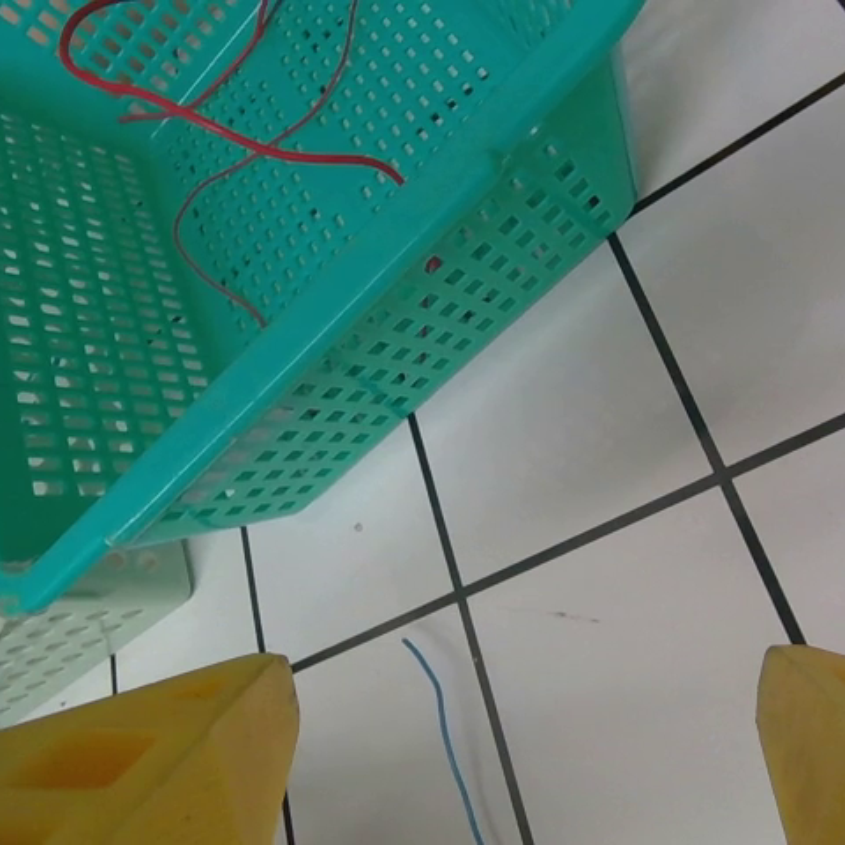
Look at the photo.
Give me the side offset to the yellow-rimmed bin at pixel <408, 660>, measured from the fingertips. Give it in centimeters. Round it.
Can't see any yellow-rimmed bin.
